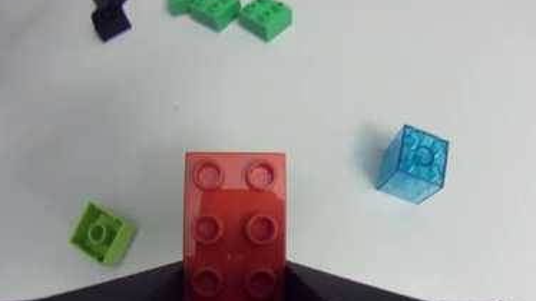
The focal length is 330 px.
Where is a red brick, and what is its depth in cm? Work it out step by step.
Position in the image: (235, 251)
Endpoints: (182, 252), (285, 252)
Size in the image = 285 - 182 = 103 px
Real size ≈ 3.1 cm
Distance = focal length · real size / size in the image = 330 · 3.1 / 103 = 9.9 cm
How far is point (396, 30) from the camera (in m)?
0.238
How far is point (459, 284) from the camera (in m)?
0.172
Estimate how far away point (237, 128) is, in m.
0.224
